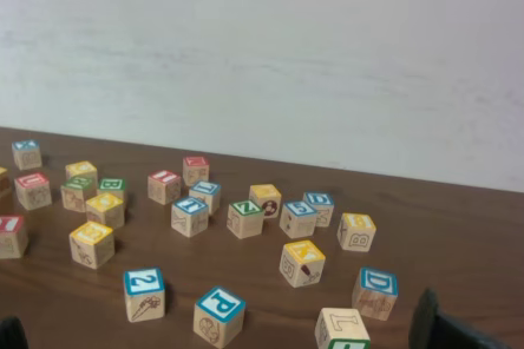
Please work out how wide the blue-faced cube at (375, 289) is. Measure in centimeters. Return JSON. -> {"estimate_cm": 3.4}
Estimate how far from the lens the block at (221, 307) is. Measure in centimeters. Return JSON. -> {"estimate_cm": 29.3}
